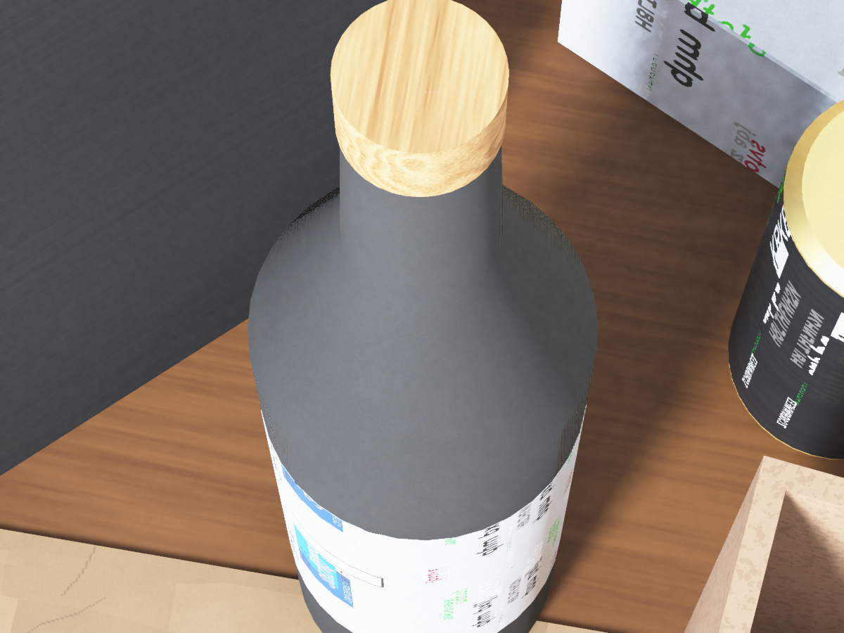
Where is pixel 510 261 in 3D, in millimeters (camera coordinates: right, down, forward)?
(17, -11, 428)

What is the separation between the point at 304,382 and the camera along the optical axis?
451 millimetres

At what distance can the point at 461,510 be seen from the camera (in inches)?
18.64

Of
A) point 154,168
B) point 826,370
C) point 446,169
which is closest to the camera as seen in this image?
point 446,169

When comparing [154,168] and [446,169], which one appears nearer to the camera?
[446,169]

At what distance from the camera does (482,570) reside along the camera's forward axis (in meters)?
0.526

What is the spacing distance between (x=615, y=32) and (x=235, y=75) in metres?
0.178

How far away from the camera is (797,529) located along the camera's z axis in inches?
19.55

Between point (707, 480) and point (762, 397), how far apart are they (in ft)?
0.106

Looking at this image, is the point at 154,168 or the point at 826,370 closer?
the point at 154,168

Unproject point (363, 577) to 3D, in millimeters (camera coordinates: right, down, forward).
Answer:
(-14, 64, 534)

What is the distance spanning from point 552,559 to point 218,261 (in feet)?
0.423

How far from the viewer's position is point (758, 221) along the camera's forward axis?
68.7 cm

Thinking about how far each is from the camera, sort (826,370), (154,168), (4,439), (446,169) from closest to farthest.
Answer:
(446,169)
(154,168)
(826,370)
(4,439)

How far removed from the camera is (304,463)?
47.3cm

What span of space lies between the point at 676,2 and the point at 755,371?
0.111 metres

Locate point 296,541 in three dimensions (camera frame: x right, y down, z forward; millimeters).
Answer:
(-32, 58, 561)

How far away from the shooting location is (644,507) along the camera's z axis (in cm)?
65.3

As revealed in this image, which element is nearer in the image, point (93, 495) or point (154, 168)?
point (154, 168)

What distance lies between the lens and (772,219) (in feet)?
1.901

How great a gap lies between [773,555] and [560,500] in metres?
0.052

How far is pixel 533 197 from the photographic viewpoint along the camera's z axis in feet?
2.266

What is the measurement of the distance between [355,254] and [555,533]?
16.9cm
